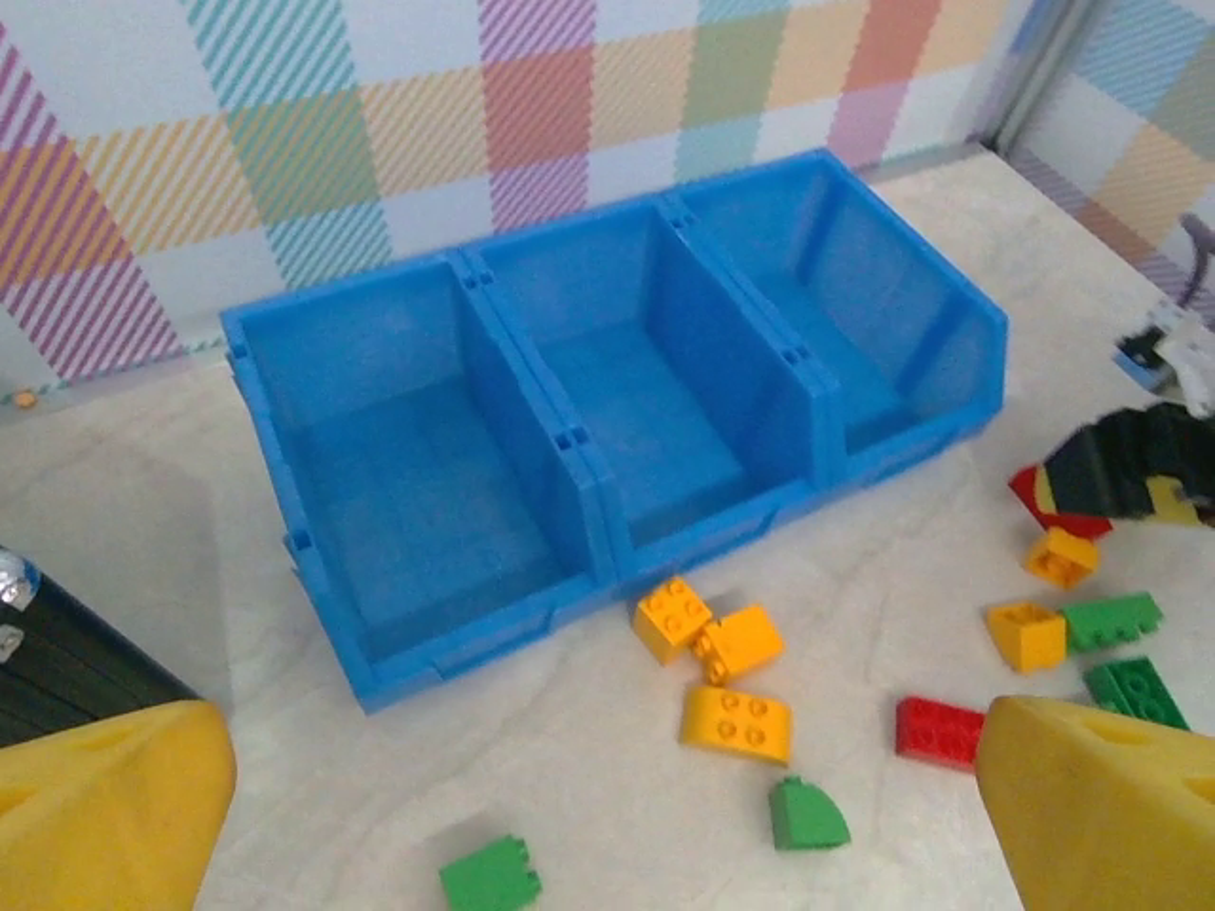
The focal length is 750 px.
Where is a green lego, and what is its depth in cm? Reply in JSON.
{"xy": [807, 820], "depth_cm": 38.3}
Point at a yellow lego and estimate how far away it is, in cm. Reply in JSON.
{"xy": [724, 720], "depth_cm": 42.0}
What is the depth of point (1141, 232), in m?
0.756
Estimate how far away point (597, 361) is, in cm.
58.4
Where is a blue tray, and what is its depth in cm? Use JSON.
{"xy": [521, 426], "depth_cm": 45.4}
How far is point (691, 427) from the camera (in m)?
0.554
